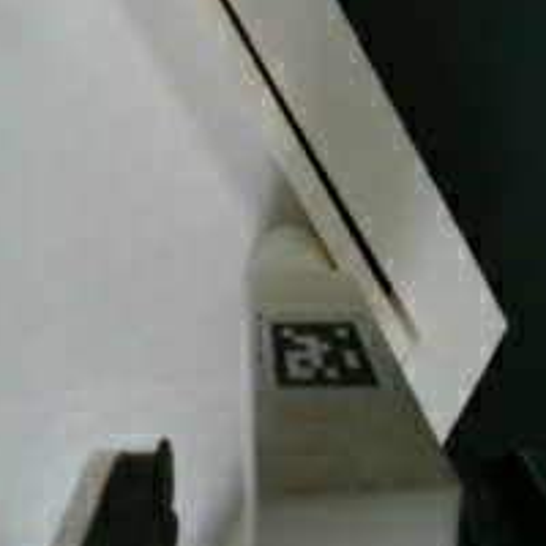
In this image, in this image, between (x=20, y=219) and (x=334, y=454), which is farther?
(x=20, y=219)

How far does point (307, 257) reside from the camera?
13.8 centimetres

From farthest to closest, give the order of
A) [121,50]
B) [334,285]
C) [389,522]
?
[121,50] → [334,285] → [389,522]

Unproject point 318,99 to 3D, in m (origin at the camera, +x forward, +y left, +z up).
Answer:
(0.116, -0.012, 0.027)

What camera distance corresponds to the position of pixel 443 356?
13.0 centimetres

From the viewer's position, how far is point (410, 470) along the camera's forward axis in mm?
64

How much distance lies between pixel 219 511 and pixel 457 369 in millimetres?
90

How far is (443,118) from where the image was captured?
148mm

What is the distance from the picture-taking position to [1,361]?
151mm

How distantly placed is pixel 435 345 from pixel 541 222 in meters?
0.060

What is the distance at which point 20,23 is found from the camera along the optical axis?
0.135 metres

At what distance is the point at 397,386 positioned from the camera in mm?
81

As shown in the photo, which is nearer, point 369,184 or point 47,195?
point 369,184

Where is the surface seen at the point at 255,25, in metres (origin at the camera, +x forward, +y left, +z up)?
(0.113, 0.005, 0.037)

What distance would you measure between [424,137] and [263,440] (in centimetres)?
10.6

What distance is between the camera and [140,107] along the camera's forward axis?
0.141 meters

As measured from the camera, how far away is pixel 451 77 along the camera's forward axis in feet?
0.479

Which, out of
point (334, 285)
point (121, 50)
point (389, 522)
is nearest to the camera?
point (389, 522)

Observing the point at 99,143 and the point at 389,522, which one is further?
the point at 99,143

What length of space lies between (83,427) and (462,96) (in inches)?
5.82

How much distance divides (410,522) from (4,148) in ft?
0.454

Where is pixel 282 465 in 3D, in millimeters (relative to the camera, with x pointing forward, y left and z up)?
(64, -1, -16)

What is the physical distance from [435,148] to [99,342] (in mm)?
123
